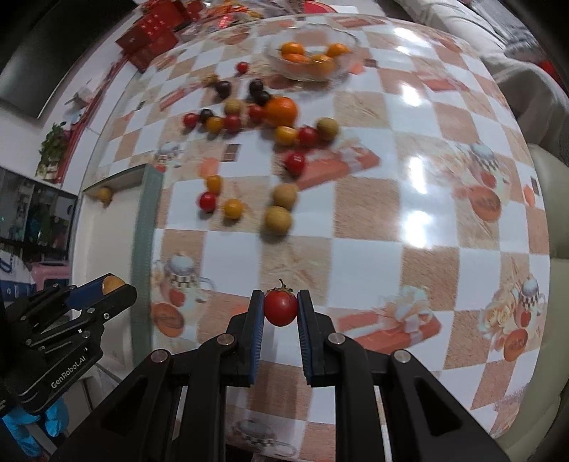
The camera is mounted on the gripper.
**i need the depth for the surface at column 378, row 111
Give it in cm.**
20.6

**Depth comparison between the surface at column 360, row 294 and the surface at column 258, row 301: which is farther?**
surface at column 360, row 294

**How far back from the surface at column 207, row 251 is the surface at column 180, row 157 along the optical axis, in cm?**
3.6

